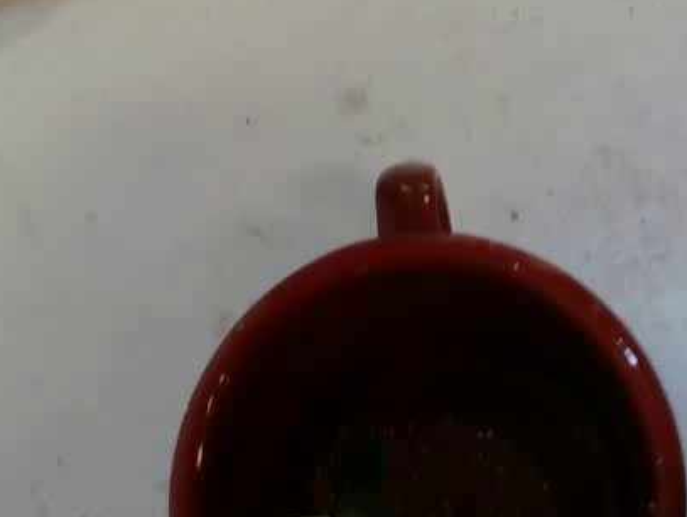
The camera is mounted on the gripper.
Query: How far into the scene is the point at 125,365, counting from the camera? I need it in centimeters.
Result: Roughly 30.3 centimeters from the viewpoint.
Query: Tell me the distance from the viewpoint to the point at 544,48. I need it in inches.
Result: 11.8 inches from the camera.
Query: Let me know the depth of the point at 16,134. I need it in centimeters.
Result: Maybe 33.2 centimeters.
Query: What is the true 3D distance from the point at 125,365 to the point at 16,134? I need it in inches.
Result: ~3.3 inches
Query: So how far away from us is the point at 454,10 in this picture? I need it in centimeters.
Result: Close to 30.9 centimeters.
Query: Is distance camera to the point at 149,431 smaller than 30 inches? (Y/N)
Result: Y.
